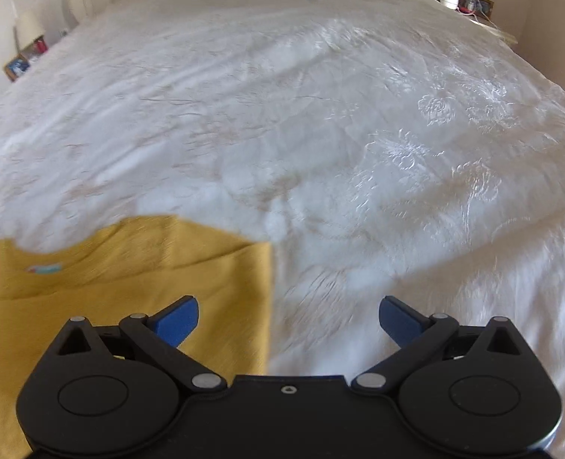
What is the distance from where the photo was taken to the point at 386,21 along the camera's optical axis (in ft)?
1.510

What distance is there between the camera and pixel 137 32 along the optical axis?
0.572 m

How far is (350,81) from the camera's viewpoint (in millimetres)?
303

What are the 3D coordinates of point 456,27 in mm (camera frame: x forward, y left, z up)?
(461, -436, 521)

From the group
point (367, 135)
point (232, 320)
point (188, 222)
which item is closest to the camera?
point (232, 320)

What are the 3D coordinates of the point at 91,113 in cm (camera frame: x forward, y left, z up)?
(32.7, 29.6, 18.0)

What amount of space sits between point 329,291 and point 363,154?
0.415 feet

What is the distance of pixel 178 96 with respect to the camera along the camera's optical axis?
1.023ft

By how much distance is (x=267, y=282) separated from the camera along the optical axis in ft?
0.588

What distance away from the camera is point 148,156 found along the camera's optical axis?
0.821 ft

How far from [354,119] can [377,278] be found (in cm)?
16.8

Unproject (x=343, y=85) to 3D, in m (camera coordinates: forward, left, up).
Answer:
(0.298, -0.072, 0.174)

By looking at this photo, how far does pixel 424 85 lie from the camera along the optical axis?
0.295 meters

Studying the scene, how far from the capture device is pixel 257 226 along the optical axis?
20.1 cm

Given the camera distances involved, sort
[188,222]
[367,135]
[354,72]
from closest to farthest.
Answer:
[188,222], [367,135], [354,72]

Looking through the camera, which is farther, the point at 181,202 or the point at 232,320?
the point at 181,202

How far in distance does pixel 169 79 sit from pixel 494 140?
1.422 feet

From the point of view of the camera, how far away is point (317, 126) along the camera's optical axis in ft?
0.840

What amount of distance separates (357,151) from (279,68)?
0.642ft

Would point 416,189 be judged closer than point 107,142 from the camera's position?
Yes

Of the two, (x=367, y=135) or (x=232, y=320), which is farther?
(x=367, y=135)

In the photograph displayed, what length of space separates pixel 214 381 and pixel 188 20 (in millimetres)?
817

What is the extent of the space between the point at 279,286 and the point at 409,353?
11.9 centimetres
